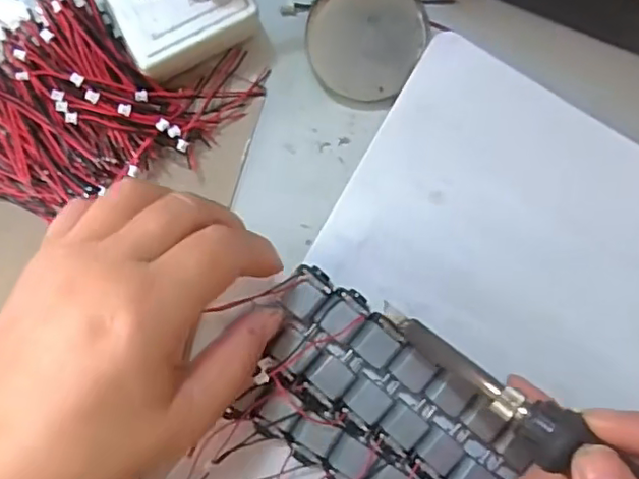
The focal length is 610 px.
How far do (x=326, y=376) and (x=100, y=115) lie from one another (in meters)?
0.15

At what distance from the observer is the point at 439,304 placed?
291 millimetres

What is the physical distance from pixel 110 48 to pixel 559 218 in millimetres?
221

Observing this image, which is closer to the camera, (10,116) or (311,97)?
(10,116)

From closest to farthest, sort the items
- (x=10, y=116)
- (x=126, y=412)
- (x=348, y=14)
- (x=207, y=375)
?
(x=126, y=412)
(x=207, y=375)
(x=10, y=116)
(x=348, y=14)

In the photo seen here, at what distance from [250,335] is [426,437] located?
10.3 centimetres

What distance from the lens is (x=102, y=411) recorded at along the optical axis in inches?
7.14

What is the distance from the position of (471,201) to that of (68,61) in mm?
192

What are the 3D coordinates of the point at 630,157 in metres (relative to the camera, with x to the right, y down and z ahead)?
(0.146, -0.039, 0.301)

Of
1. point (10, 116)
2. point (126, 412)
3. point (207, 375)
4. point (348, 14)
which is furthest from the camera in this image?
point (348, 14)

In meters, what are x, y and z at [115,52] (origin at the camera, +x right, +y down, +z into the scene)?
(-0.087, -0.079, 0.254)

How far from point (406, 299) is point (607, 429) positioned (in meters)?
0.10

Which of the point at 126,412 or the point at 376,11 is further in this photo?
the point at 376,11

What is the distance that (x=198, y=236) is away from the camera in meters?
0.21

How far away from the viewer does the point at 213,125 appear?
279 millimetres

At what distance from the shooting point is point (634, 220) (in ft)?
1.00

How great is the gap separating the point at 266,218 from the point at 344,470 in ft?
0.39

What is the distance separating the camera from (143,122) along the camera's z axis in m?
0.26

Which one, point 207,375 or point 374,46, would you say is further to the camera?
point 374,46

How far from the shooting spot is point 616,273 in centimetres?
30.3

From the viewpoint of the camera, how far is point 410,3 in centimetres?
29.2

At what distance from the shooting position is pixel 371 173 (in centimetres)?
28.8

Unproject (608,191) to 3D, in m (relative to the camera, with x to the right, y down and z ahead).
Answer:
(0.137, -0.022, 0.302)
